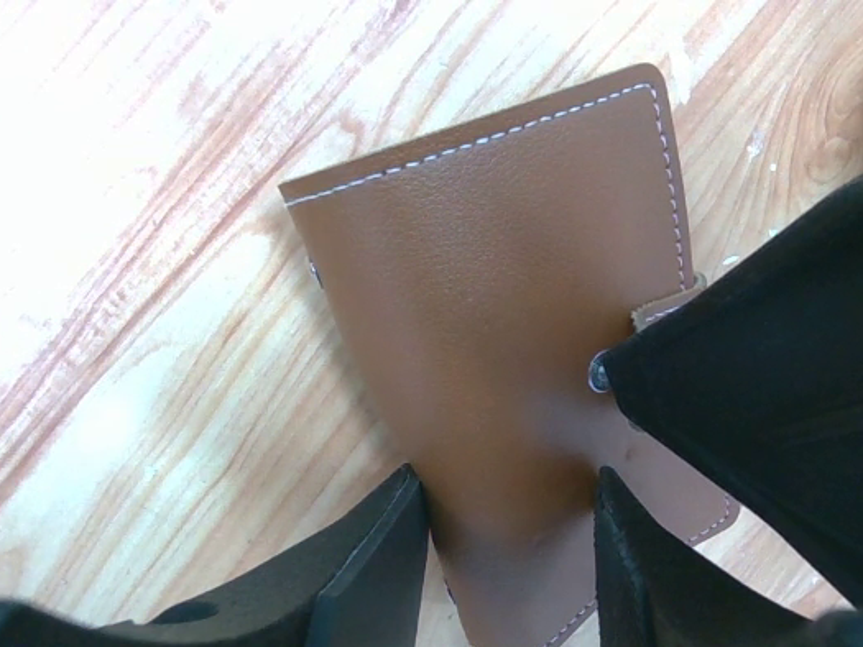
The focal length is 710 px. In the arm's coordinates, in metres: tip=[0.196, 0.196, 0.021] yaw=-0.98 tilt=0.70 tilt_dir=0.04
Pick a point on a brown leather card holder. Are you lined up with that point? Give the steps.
Brown leather card holder: at (495, 237)
Where the gripper would land if it went straight down: (506, 482)
Error right in the picture ~ -0.007 m
Error up in the picture ~ 0.052 m
Picture right, in the arm's axes = (cos(yaw), sin(yaw)) = (cos(-0.98), sin(-0.98)) = (0.557, -0.830)
Picture up, in the arm's axes = (-sin(yaw), cos(yaw)) = (0.830, 0.557)
Move = error right * picture right + error up * picture up = -0.007 * (0.557, -0.830) + 0.052 * (0.830, 0.557) = (0.039, 0.035) m
Target = tip + move = (0.196, 0.196) + (0.039, 0.035) = (0.235, 0.231) m
Length of the move = sqrt(0.039**2 + 0.035**2) = 0.052 m
Lined up (within 0.02 m)? 0.052 >= 0.02, so no
